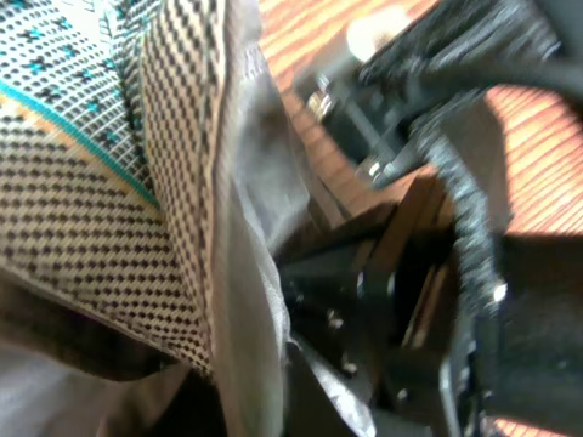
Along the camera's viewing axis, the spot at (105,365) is 16.2 centimetres out.
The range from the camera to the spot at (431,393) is 8.8 centimetres.
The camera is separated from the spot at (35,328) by 14.9 centimetres.
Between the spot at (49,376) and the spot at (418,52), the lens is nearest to the spot at (418,52).
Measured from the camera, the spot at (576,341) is 9.6 centimetres away.
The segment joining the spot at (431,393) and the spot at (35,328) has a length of 14.7 centimetres.
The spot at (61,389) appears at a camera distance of 16.0 centimetres.
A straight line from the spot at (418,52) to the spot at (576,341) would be 7.6 centimetres long.
